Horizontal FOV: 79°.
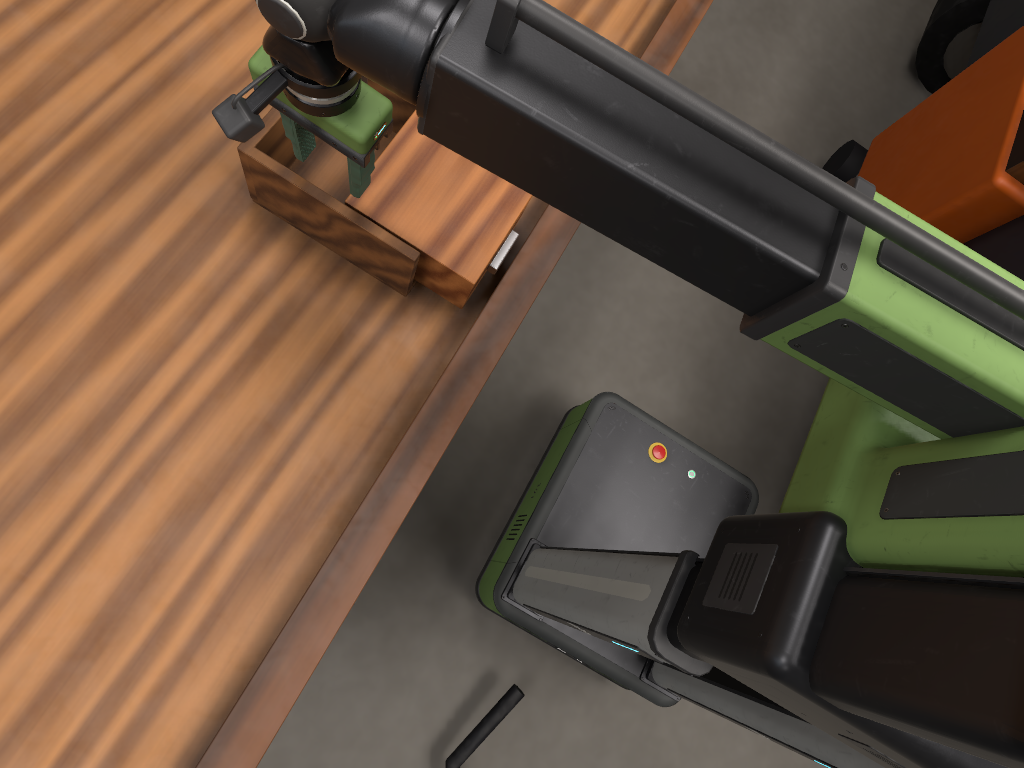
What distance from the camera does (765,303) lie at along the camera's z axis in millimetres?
449

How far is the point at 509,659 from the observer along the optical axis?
1.539 m

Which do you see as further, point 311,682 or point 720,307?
point 720,307

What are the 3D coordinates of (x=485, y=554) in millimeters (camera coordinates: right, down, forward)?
(-67, 431, 1582)

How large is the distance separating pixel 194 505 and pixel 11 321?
278mm

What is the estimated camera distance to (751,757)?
1635mm

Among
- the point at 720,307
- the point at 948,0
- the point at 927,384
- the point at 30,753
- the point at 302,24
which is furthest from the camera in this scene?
the point at 948,0

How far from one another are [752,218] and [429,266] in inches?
16.44

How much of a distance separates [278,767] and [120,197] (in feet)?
4.037

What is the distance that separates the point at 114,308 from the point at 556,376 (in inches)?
46.81

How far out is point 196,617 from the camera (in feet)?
2.144

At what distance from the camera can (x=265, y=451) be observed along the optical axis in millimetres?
708

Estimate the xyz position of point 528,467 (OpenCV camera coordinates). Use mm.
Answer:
(44, 222, 1663)

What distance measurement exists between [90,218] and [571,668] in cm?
139.5

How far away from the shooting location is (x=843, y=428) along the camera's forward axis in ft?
1.951

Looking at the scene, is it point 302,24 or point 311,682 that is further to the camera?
point 311,682

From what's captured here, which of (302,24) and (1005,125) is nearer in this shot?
(302,24)

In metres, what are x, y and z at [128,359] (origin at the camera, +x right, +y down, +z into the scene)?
(-0.425, -0.027, 0.694)

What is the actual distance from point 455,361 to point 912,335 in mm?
473

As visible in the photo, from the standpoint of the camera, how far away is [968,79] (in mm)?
1655

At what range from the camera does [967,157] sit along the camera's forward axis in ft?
4.761

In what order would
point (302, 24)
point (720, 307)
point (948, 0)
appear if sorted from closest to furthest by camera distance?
point (302, 24) < point (720, 307) < point (948, 0)

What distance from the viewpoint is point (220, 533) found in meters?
0.677
